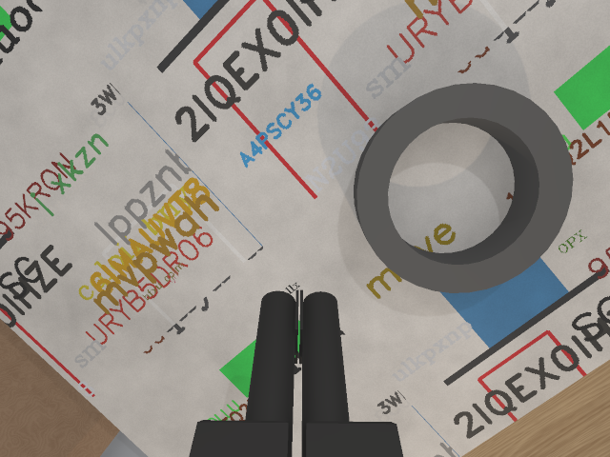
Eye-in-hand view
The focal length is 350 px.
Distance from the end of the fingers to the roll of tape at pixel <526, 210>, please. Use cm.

13.6 cm

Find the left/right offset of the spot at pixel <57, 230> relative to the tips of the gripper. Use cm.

15.6 cm left

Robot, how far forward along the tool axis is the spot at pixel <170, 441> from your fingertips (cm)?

2.2 cm

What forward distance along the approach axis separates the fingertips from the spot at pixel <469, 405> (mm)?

26 mm

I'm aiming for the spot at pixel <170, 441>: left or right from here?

left

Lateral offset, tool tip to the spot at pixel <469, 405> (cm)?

11.0 cm right

